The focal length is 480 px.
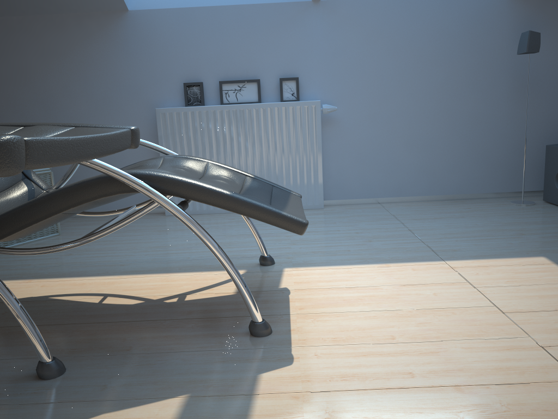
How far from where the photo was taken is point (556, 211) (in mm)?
3160

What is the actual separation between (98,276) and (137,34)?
2.03 metres

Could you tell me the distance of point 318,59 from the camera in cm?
356

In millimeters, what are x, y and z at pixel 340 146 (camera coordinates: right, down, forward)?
(470, -479, 3675)

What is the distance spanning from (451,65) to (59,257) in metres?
2.95

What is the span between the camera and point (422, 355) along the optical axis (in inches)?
55.0

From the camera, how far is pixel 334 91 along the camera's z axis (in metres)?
3.60

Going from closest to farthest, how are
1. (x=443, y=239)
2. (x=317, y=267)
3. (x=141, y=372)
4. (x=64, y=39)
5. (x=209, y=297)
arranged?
(x=141, y=372)
(x=209, y=297)
(x=317, y=267)
(x=443, y=239)
(x=64, y=39)

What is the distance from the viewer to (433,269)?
84.5 inches

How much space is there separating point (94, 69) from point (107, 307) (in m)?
2.32

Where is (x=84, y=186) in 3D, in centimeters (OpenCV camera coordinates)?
(-62, -7, 154)

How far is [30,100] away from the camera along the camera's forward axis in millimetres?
3619

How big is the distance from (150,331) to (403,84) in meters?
2.73

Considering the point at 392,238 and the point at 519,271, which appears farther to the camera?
the point at 392,238

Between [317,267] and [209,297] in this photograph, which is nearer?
[209,297]

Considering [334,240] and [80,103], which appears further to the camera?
[80,103]

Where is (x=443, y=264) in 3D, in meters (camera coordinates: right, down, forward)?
(0.75, 0.25, 2.21)

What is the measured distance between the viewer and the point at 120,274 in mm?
2288

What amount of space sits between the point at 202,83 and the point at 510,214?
2.32 meters

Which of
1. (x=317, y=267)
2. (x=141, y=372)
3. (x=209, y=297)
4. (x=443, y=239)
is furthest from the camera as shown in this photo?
(x=443, y=239)

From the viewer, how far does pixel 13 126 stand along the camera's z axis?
1.14 m

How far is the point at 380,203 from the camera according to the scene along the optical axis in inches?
148

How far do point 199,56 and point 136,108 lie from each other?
2.01 ft
